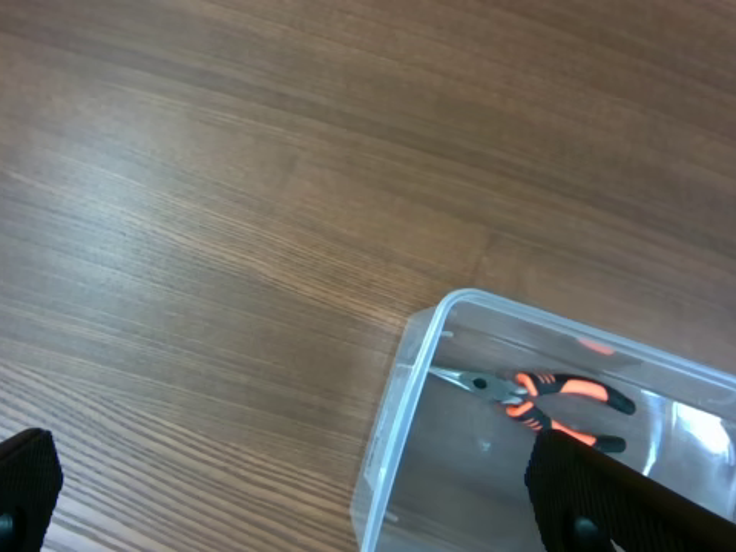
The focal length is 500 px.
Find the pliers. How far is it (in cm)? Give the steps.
Location: (514, 391)
Endpoints: (523, 422), (538, 372)
Apparent size = √((538 − 523)² + (422 − 372)²) = 52 px
Physical size ≈ 4.0 cm
Depth = focal length × physical size / apparent size = 500 × 4.0 / 52 = 38.5 cm
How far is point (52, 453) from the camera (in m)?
0.10
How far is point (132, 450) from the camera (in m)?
0.36
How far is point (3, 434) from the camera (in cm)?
35.1
